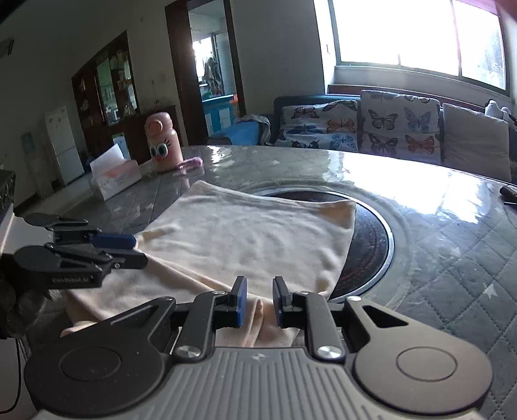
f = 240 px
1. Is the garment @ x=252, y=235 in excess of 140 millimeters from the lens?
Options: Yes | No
Yes
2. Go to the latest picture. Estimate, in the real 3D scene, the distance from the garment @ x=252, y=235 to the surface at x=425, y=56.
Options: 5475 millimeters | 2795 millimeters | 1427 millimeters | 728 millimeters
2795 millimeters
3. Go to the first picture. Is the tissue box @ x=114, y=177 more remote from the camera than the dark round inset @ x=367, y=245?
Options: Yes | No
Yes
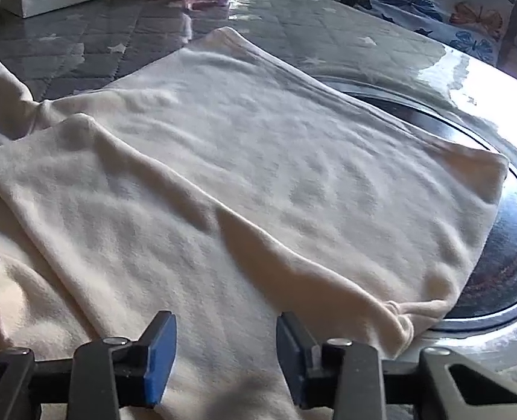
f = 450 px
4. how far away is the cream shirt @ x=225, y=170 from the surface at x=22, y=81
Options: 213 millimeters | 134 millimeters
213 millimeters
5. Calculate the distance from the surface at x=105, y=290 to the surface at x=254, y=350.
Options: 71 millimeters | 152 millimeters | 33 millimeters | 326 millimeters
71 millimeters
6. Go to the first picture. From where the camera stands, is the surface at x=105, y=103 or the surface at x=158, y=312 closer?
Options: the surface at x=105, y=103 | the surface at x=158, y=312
the surface at x=158, y=312
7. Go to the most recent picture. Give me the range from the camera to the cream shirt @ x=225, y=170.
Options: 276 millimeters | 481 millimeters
276 millimeters
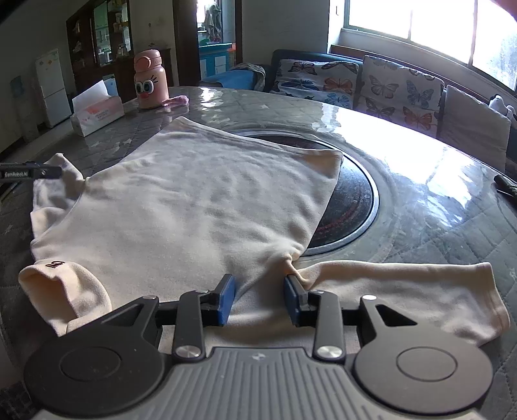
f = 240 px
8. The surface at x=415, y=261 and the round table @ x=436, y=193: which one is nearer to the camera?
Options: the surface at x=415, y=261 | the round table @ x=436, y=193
the surface at x=415, y=261
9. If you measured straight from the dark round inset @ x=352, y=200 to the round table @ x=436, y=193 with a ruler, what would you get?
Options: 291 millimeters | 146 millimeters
146 millimeters
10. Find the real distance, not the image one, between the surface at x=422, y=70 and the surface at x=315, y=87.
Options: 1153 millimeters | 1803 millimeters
1153 millimeters
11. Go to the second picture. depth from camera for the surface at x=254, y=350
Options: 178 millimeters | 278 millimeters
178 millimeters
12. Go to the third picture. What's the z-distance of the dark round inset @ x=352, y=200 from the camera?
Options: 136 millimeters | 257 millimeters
257 millimeters
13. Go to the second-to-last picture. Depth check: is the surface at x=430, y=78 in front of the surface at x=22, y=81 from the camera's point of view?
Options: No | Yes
No
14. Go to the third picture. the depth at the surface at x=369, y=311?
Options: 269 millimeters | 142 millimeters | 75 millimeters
75 millimeters
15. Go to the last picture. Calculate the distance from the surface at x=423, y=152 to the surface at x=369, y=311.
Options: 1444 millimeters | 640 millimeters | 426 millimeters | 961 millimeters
426 millimeters
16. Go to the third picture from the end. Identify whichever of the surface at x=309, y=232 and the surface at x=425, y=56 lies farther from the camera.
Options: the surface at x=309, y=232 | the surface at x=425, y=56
the surface at x=425, y=56
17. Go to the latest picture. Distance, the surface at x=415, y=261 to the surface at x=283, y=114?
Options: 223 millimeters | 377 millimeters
377 millimeters
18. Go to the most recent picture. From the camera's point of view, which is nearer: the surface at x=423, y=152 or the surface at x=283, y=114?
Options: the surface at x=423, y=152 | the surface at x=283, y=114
the surface at x=423, y=152
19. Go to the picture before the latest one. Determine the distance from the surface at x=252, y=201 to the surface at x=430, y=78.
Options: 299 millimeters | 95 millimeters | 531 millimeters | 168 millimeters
299 millimeters
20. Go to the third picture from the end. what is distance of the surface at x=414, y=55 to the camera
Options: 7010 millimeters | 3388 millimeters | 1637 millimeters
1637 millimeters
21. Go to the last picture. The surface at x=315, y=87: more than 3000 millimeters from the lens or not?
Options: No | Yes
No
